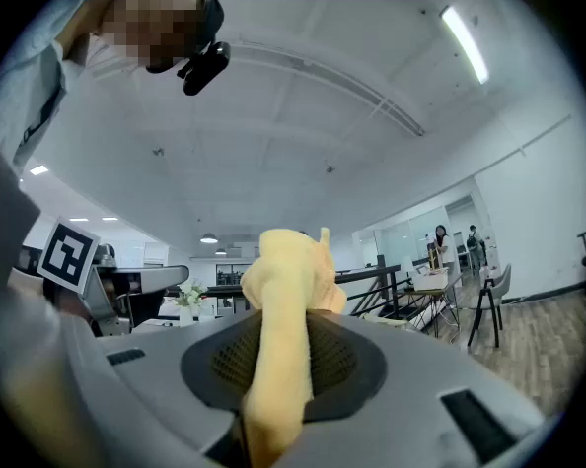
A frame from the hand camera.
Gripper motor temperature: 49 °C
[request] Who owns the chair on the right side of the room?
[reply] I can't tell who owns the chair from this photo.
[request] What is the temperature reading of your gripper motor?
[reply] My gripper motor temperature reads 49 °C.
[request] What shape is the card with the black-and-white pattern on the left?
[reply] The card is square.
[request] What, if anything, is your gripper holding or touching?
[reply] My gripper is holding a soft, pale yellow item that looks like fabric.
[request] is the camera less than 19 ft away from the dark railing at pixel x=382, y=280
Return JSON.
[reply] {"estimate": true}
